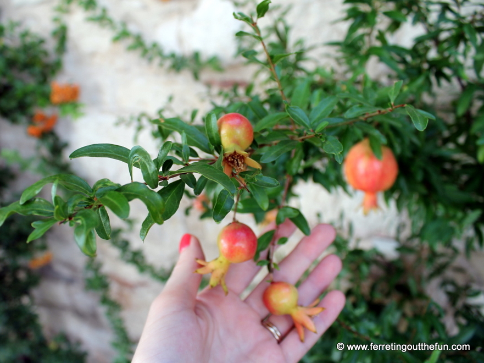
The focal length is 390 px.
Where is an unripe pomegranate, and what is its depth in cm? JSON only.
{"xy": [370, 171], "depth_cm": 39.0}
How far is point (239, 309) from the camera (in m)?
0.407
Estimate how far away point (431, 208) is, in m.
0.467
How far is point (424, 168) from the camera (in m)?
0.446
